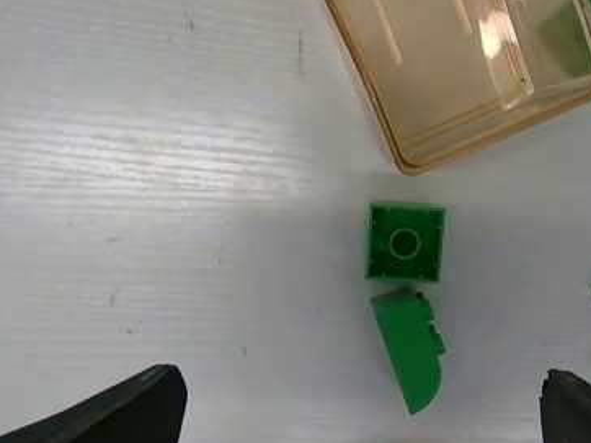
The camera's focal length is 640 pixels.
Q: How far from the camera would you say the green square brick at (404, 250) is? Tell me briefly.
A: The green square brick at (404, 250) sits about 26.9 cm away.
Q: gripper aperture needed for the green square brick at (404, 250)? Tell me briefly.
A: 3.0 cm or so.
